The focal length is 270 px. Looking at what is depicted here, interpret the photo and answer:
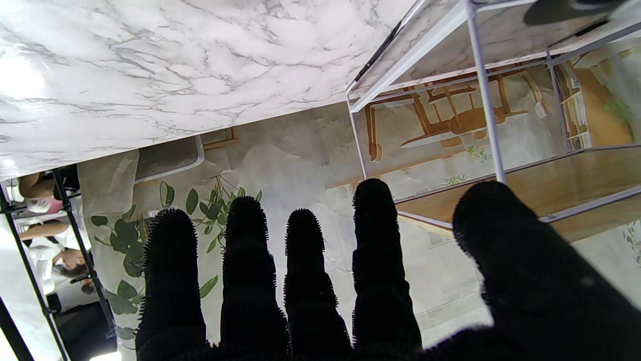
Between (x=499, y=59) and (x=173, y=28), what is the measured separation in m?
0.49

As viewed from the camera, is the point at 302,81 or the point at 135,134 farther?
the point at 135,134

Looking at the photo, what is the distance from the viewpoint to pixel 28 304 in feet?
3.72

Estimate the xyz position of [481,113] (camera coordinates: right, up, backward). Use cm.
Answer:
(47.4, 19.9, -77.4)

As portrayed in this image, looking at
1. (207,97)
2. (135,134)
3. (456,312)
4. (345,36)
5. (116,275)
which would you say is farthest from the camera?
(456,312)

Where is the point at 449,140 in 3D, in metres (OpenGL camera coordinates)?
(0.371, 0.118, -0.749)

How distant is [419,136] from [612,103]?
730mm

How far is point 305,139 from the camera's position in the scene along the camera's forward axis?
2.276ft

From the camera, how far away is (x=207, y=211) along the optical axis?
650mm

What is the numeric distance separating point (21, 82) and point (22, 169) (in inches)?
11.70

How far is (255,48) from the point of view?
8.17 inches

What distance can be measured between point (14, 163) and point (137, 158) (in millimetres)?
328

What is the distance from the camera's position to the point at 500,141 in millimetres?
772

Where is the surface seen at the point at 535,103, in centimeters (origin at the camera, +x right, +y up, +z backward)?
(66.5, 24.2, -81.6)

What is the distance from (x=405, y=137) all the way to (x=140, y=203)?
0.68m

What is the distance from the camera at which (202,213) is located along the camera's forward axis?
649 mm

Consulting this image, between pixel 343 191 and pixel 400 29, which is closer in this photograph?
pixel 400 29

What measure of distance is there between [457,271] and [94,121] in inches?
31.45

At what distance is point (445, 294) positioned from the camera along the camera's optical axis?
704 millimetres

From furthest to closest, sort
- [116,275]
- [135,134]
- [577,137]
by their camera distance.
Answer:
[577,137] > [116,275] > [135,134]

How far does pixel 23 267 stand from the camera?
119.1 cm

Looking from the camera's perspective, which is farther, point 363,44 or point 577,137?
point 577,137

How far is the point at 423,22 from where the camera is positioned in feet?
0.74
